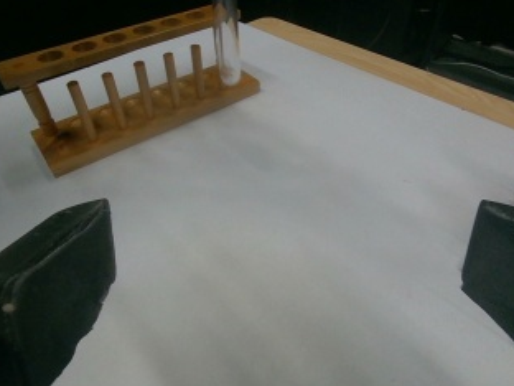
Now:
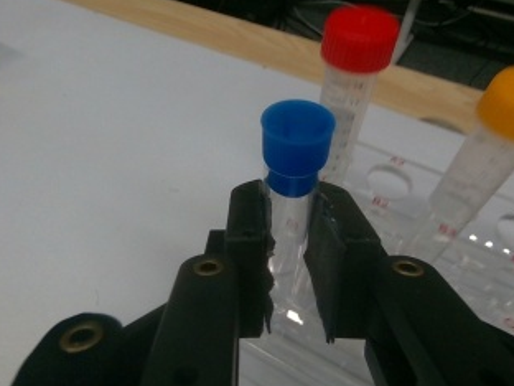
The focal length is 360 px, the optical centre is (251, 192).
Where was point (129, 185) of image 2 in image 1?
[373, 173]
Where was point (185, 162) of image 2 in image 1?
[411, 165]
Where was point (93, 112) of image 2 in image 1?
[336, 122]
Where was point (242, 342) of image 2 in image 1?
hidden
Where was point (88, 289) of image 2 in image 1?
[358, 228]
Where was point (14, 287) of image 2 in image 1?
[310, 218]
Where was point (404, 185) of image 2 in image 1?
out of view
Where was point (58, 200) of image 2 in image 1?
[326, 173]
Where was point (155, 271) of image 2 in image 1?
[403, 227]
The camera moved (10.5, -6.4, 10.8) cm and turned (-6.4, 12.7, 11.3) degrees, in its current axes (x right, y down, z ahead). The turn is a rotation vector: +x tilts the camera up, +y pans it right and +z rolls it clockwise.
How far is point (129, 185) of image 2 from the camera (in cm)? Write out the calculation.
In image 1: (373, 173)
Lens distortion: small
Corrected for the turn = (373, 173) rotated by (6.4, -12.7, -11.3) degrees = (281, 119)
Shift in x = 281 - 129 = 152 px
Pixels from centre = 281 - 251 = 30 px
Depth = (focal length * move right - pixels from centre * move ahead) / shift = (360 * 10.5 - 30 * 10.8) / 152 = (3780 - 324) / 152 = 3456 / 152 = 22.7 cm
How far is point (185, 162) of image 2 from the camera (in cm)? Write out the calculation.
In image 1: (411, 165)
Lens distortion: small
Corrected for the turn = (411, 165) rotated by (6.4, -12.7, -11.3) degrees = (313, 105)
Shift in x = 313 - 185 = 128 px
Pixels from centre = 313 - 251 = 62 px
Depth = (focal length * move right - pixels from centre * move ahead) / shift = (360 * 10.5 - 62 * 10.8) / 128 = (3780 - 669.6) / 128 = 3110.4 / 128 = 24.3 cm
